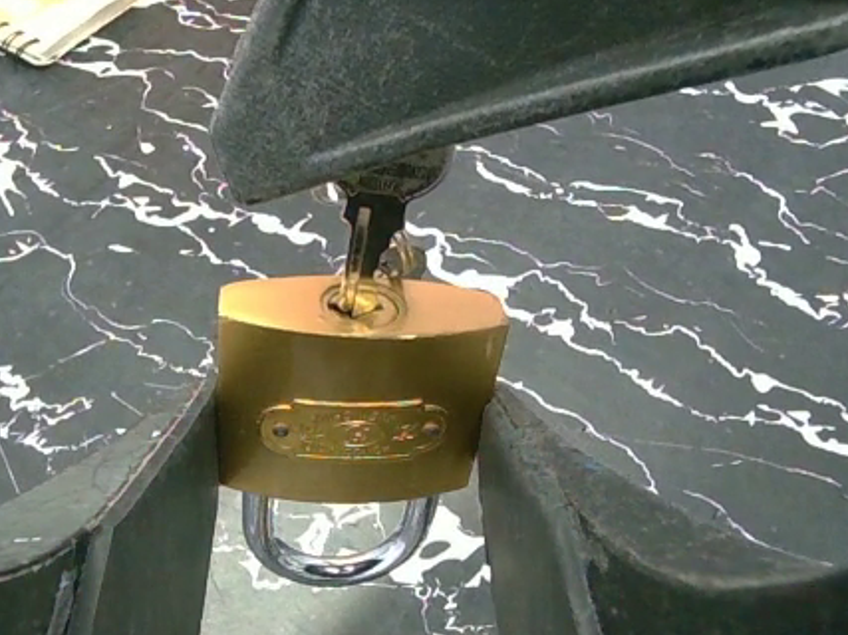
Width-wise, the smaller padlock at pixel (x=344, y=409) comes in at 4.7 centimetres.
Measured from the camera, the smaller padlock at pixel (x=344, y=409) is 13.0 centimetres away.
